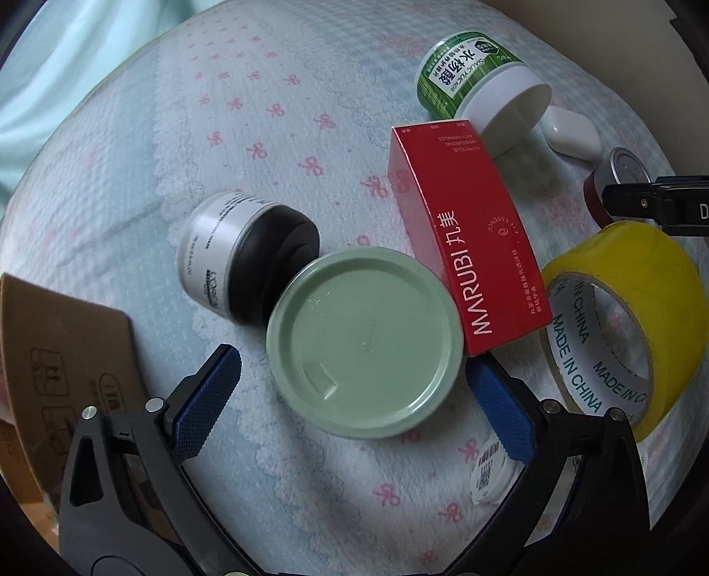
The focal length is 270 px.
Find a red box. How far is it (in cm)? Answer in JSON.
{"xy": [465, 235], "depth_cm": 9.7}
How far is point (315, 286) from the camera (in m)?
0.094
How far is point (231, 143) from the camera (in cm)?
15.8
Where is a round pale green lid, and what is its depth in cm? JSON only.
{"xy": [366, 341], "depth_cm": 9.0}
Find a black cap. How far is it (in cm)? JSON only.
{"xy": [247, 262], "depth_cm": 8.7}
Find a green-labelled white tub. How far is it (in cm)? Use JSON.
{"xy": [480, 88], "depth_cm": 10.1}
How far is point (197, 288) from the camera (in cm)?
9.3
